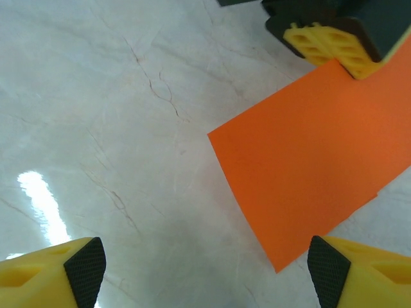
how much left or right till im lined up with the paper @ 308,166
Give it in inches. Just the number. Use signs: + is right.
2.3

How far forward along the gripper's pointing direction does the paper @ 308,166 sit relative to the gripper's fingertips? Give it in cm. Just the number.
5.6

